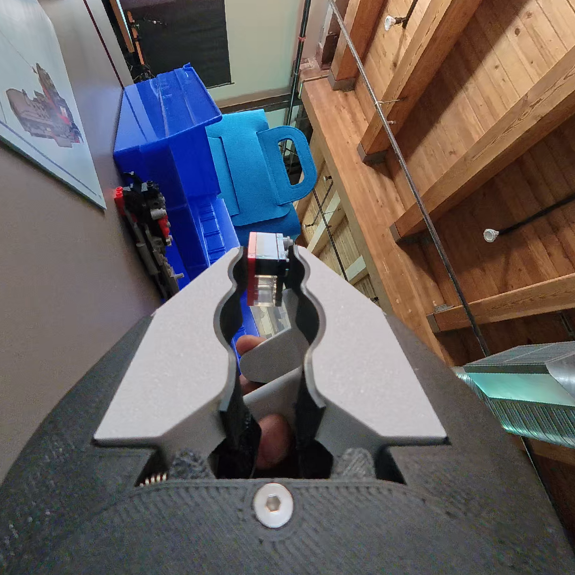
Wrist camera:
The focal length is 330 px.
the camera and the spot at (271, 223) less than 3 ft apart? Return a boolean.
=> true
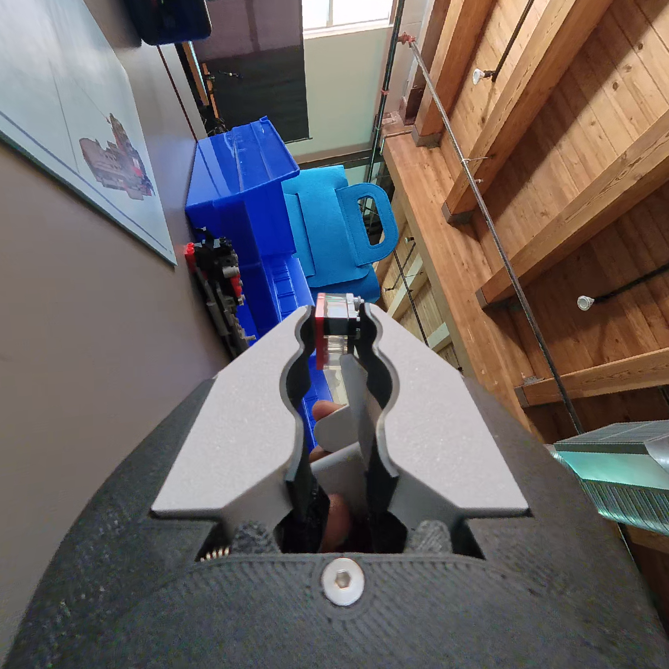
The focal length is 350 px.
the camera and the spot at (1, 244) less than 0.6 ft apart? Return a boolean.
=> true
